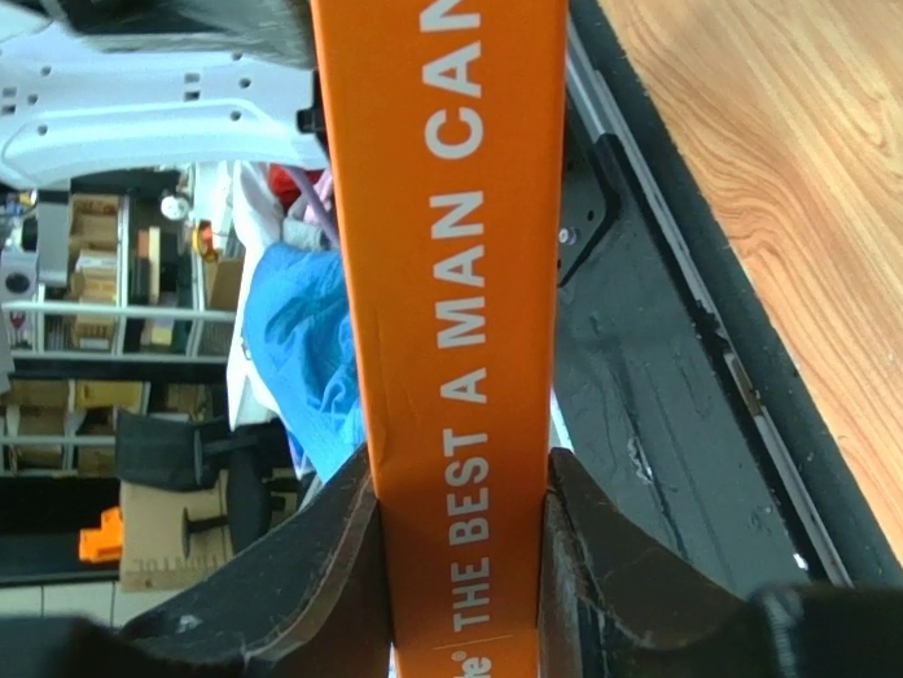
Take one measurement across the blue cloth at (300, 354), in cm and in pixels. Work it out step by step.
Actual size ≈ 22.5 cm
Edge pixels: (287, 246), (314, 469)
Size in the image = √((314 − 287)² + (469 − 246)²) = 225 px
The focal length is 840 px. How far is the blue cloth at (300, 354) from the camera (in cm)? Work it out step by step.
Depth = focal length × actual size ÷ size in the image = 840 × 22.5 ÷ 225 = 84.0 cm
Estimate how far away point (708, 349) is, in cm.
39.2
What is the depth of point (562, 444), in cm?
49.3
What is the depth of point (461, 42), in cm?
8.2
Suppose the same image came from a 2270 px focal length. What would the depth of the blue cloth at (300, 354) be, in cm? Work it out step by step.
Depth = focal length × actual size ÷ size in the image = 2270 × 22.5 ÷ 225 = 227.0 cm
